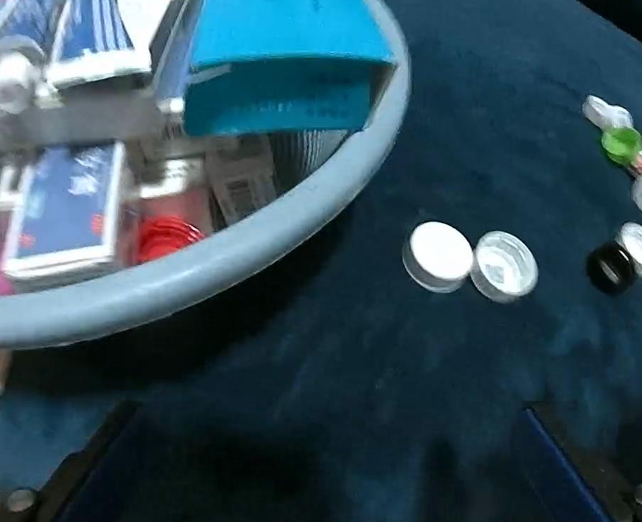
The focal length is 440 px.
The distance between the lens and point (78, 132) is 11.8 centimetres.
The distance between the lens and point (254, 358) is 15.8 centimetres.
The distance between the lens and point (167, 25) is 12.9 centimetres.
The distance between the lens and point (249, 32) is 10.9 centimetres.
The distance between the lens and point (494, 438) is 15.3 centimetres.
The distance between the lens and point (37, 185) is 11.5 centimetres.
